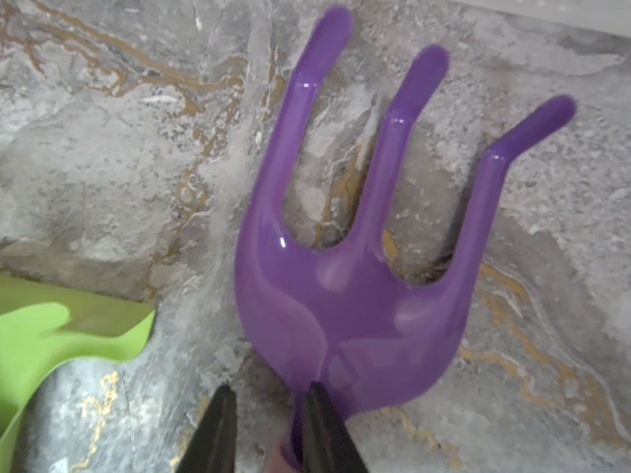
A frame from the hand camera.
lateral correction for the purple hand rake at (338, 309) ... Right
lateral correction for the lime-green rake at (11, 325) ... Left
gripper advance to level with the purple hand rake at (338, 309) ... 0.015 m
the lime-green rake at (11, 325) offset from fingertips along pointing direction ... 0.009 m
